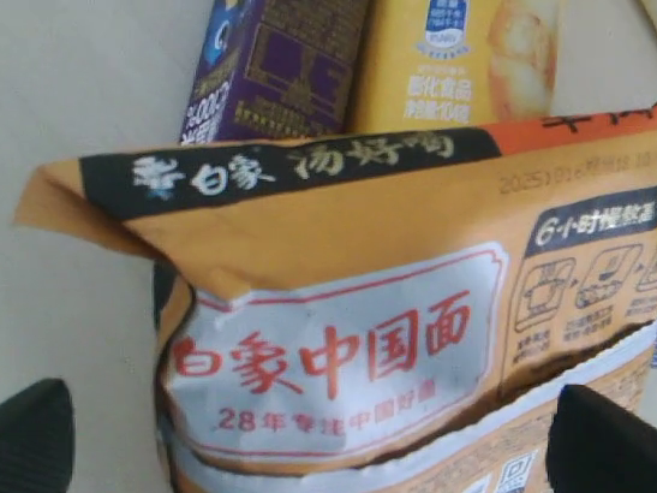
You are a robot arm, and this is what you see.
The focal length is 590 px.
**Question:** Determine whether the orange-brown bag seen at column 339, row 301 is within 70mm of the end-effector fingertips.
**Answer:** Yes

**Question:** Left/right offset of the dark purple carton seen at column 273, row 66 with respect to the end effector? I need it in millimeters.
**Answer:** left by 11

**Question:** From the tips of the fingers, how far forward along the approach axis is the dark purple carton seen at column 273, row 66? I need it in millimeters. Number only.
**Answer:** 46

**Question:** Which direction along the image's vertical axis must the gripper shift to point at the dark purple carton seen at column 273, row 66?
**Answer:** up

